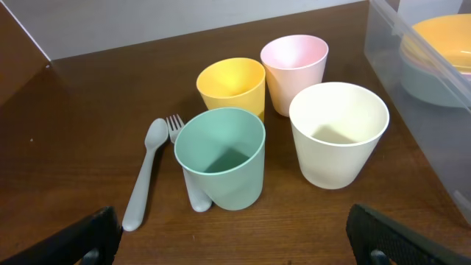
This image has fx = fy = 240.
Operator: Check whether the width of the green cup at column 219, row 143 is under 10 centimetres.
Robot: Yes.
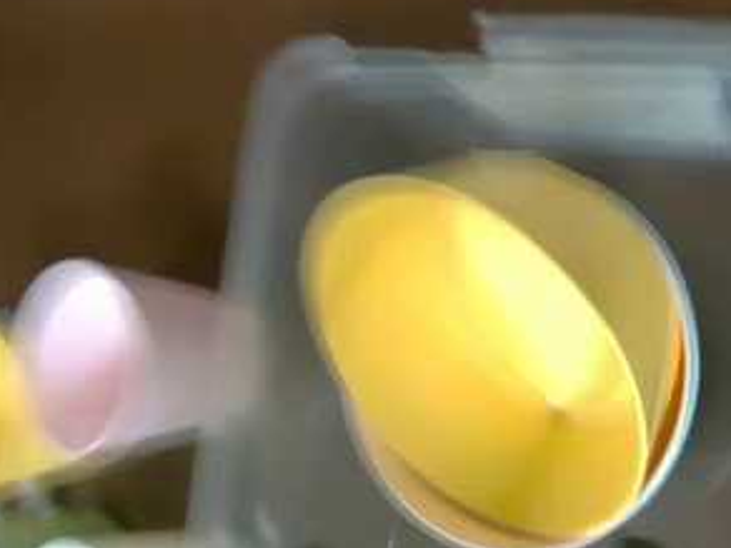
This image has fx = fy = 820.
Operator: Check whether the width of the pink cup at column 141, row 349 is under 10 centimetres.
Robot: Yes.
